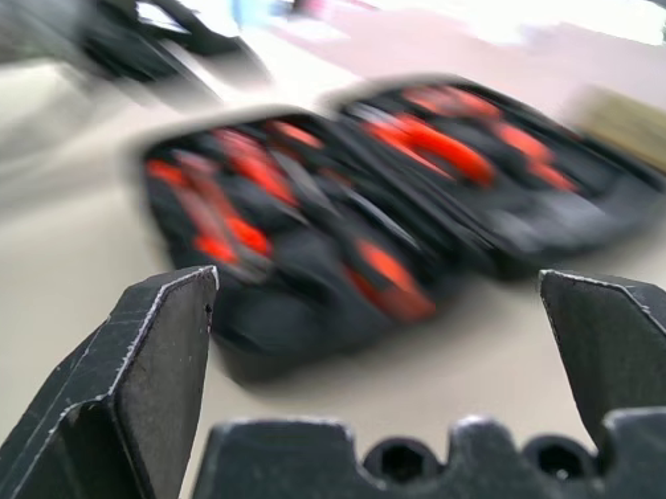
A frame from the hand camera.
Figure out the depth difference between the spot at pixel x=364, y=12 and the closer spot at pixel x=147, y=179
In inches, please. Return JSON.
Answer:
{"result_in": 20.3}
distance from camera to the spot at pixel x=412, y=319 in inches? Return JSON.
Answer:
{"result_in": 9.6}
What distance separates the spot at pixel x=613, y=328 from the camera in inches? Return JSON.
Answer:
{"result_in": 3.0}
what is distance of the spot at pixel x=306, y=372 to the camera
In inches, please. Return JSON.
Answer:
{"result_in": 9.0}
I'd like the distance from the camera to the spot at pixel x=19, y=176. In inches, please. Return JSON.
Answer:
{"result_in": 15.6}
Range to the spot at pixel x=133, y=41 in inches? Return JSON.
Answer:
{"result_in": 12.3}
